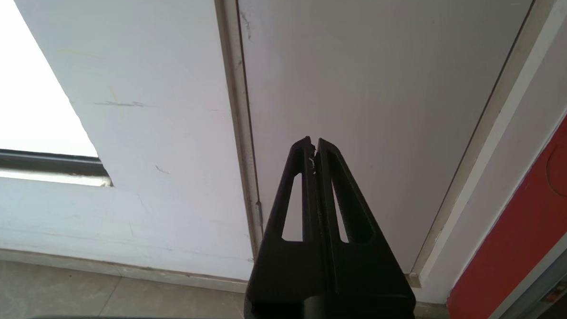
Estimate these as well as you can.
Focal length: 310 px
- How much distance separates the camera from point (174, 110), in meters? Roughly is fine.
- about 0.72 meters
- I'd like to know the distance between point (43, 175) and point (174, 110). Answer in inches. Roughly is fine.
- about 22 inches
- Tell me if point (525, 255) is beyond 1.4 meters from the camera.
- no
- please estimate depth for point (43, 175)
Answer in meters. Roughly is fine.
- about 0.96 meters
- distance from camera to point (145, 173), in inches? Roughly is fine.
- about 34 inches
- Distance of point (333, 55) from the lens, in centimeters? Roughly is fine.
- about 62 centimeters
